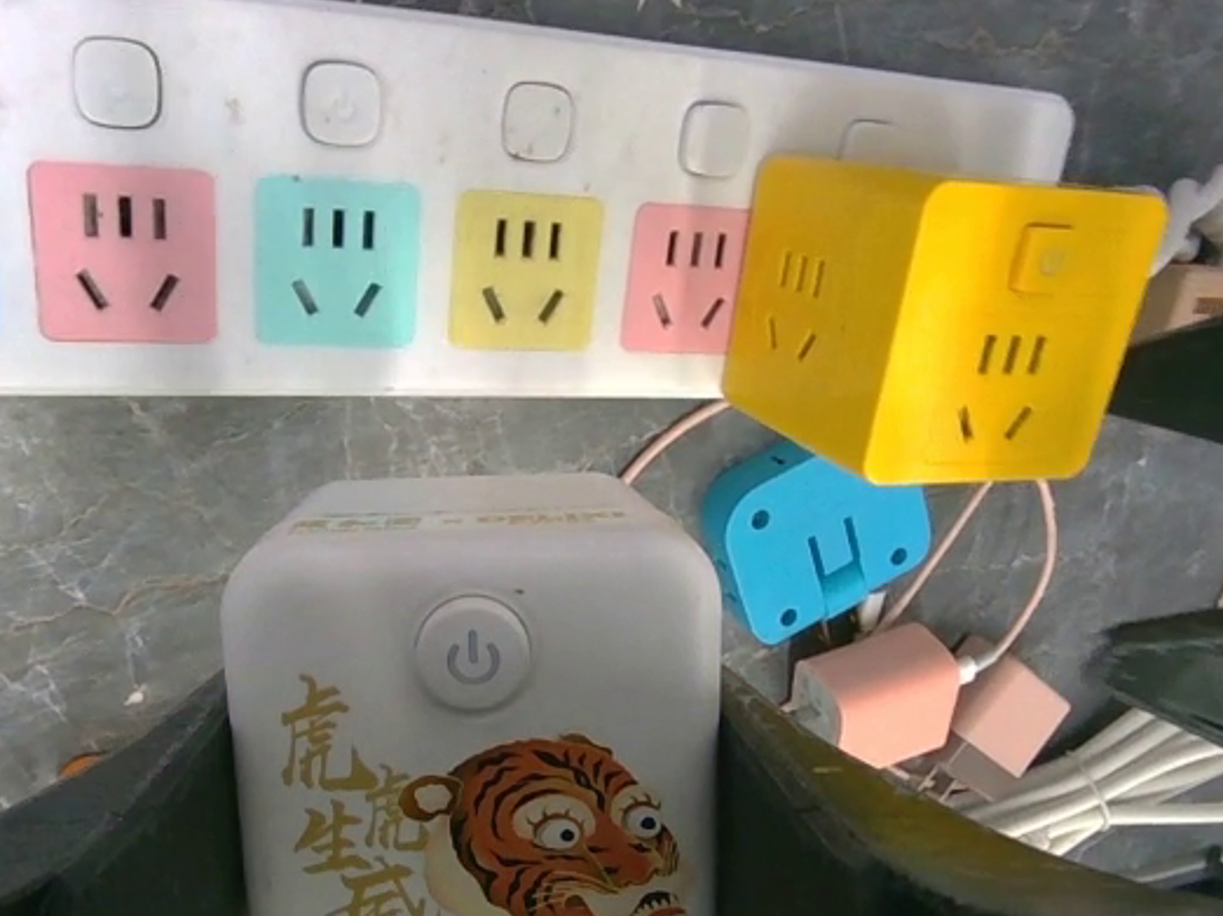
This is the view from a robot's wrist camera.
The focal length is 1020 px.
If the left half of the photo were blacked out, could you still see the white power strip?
No.
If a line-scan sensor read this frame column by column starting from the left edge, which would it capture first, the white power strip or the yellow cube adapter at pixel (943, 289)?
The white power strip.
